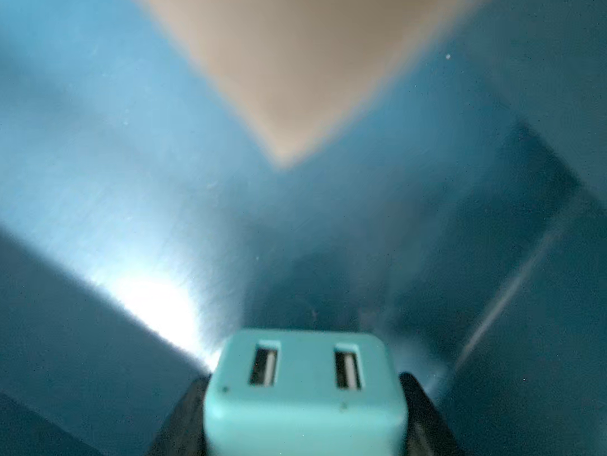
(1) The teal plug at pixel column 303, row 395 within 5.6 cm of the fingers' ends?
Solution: yep
